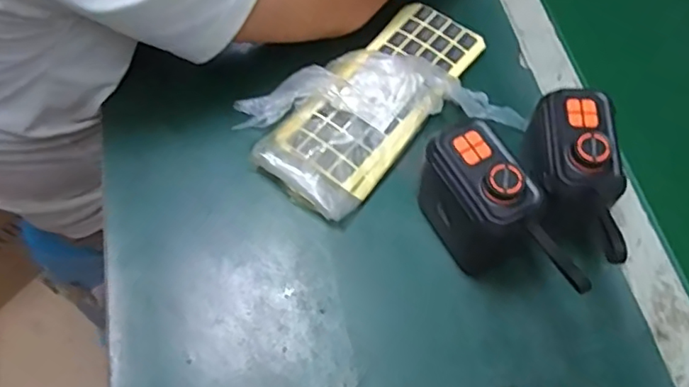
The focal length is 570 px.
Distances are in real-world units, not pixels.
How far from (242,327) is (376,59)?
0.827ft

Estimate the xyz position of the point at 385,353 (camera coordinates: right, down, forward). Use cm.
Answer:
(3.1, 11.8, 41.7)

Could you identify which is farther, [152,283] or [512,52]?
[512,52]

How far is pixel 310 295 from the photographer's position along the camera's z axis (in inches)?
17.23

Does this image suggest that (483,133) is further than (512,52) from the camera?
No

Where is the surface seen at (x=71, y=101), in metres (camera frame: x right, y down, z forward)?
(-0.242, -0.081, 0.503)

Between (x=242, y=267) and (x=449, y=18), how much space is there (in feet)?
1.000

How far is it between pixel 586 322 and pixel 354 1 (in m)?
0.334

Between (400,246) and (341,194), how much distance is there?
64mm

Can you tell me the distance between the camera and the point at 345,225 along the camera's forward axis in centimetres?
46.3

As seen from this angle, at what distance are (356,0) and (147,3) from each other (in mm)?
190

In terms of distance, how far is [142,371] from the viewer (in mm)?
409

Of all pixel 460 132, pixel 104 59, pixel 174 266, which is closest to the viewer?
pixel 460 132

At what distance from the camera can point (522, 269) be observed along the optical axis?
17.45 inches

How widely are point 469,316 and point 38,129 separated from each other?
40.5 cm

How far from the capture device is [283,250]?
451 mm

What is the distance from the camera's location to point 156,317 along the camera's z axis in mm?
424

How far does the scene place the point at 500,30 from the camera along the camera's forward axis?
544 mm

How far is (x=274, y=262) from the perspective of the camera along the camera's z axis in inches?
17.55

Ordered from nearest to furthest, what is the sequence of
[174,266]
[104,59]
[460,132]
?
[460,132], [174,266], [104,59]

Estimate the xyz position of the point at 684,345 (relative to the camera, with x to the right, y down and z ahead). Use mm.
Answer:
(247, 111, 412)

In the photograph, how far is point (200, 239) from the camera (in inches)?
17.74

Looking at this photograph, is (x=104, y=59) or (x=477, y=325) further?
(x=104, y=59)
